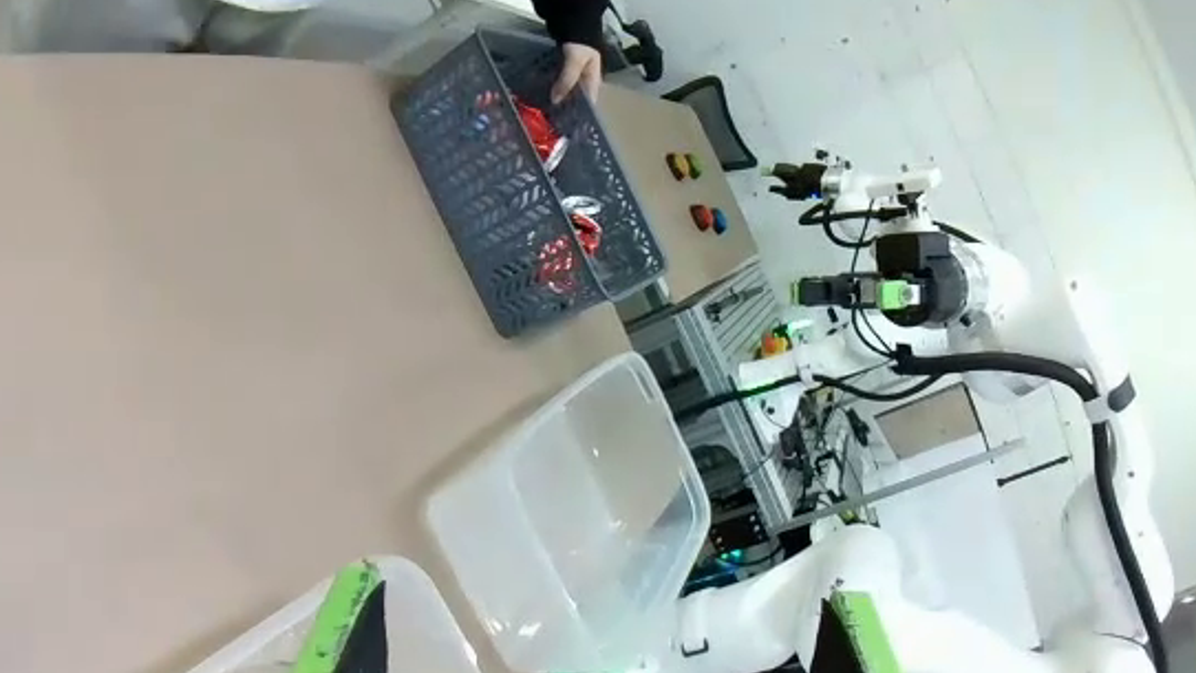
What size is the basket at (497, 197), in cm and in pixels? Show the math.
Physical size ≈ 28.6 cm
Opposite edges: (460, 44), (586, 306)
Size in pixels = √((586 − 460)² + (306 − 44)²) = 291 px
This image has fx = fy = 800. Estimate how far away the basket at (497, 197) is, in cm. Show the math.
Depth = focal length × physical size ÷ size in pixels = 800 × 28.6 ÷ 291 = 78.6 cm
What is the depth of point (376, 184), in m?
0.727
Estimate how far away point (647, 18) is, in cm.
360.1
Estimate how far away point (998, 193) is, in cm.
310.8
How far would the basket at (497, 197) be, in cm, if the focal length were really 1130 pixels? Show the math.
Depth = focal length × physical size ÷ size in pixels = 1130 × 28.6 ÷ 291 = 111.1 cm
